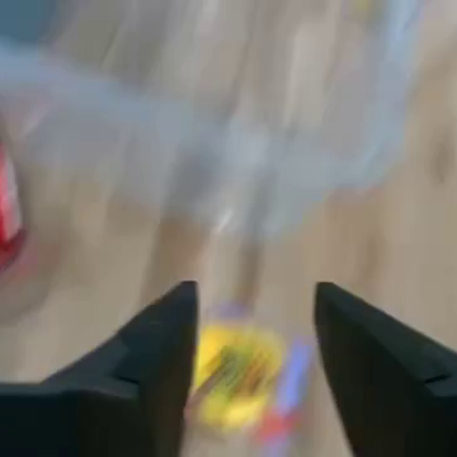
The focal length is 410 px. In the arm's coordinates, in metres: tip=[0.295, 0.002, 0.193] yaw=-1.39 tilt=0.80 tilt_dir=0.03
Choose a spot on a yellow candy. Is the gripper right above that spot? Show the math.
Yellow candy: pixel (234, 368)
Going straight down, the gripper lands at: (194, 380)
Gap right in the picture ≈ 0.028 m
Gap up in the picture ≈ 0.008 m
Picture right, in the arm's axes = (cos(yaw), sin(yaw)) = (cos(-1.39), sin(-1.39)) = (0.180, -0.984)
Picture up, in the arm's axes = (-sin(yaw), cos(yaw)) = (0.984, 0.180)
Move = gap right * picture right + gap up * picture up = 0.028 * (0.180, -0.984) + 0.008 * (0.984, 0.180) = (0.013, -0.026) m
Goal = tip + move = (0.295, 0.002) + (0.013, -0.026) = (0.308, -0.024) m
Length of the move = sqrt(0.013^2 + (-0.026)^2) = 0.029 m
Lined up (within 0.02 m)? 0.029 >= 0.02, so no
